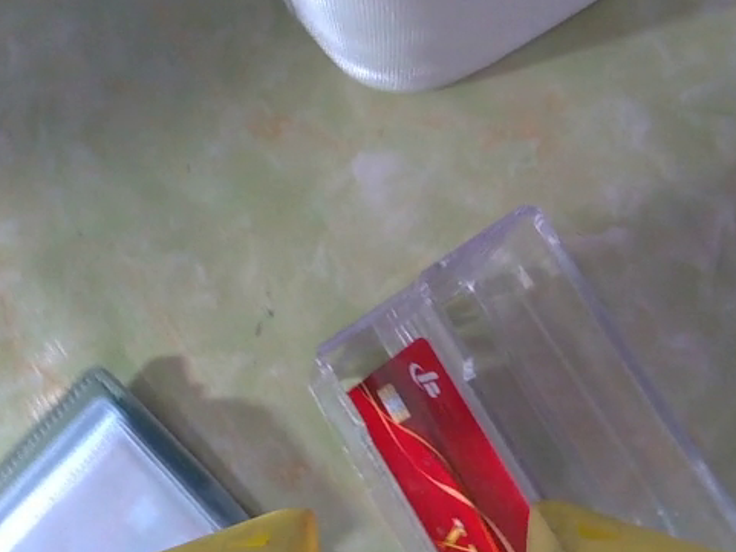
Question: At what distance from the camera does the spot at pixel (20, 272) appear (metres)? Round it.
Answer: about 0.23 metres

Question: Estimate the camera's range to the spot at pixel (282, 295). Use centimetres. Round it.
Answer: about 21 centimetres

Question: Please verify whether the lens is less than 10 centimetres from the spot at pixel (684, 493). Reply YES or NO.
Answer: NO

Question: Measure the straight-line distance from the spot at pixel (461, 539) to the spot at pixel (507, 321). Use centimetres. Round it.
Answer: about 7 centimetres

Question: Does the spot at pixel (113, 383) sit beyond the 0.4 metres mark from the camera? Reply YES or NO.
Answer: NO

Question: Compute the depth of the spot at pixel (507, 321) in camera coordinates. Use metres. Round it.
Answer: about 0.20 metres

